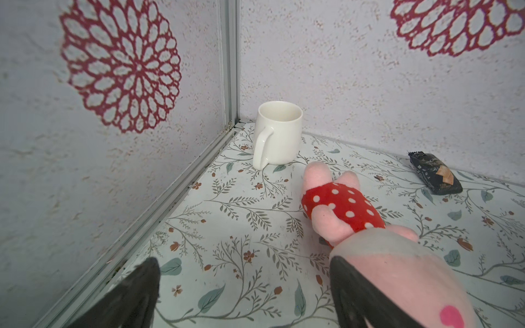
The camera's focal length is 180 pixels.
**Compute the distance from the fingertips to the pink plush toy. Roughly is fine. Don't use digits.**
six inches

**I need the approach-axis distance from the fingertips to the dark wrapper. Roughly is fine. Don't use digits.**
eight inches

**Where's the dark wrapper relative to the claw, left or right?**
right

